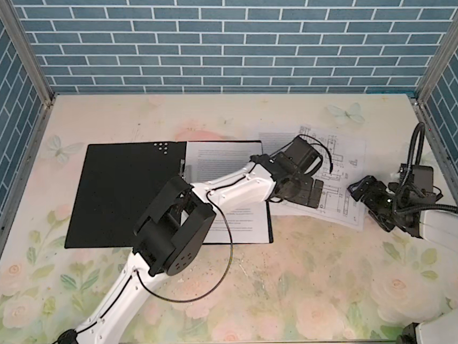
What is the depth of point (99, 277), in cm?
87.7
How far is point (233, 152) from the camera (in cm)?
110.2
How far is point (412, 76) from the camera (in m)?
1.240
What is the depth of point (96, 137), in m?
1.131
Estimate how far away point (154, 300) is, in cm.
84.5
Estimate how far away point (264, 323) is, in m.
0.818
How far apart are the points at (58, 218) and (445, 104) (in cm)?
112.7
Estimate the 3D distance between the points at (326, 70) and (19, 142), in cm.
93.0
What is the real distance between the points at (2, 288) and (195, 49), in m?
0.765
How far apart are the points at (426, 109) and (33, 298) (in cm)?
123.3
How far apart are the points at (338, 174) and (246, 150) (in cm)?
25.6
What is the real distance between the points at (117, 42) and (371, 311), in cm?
93.4
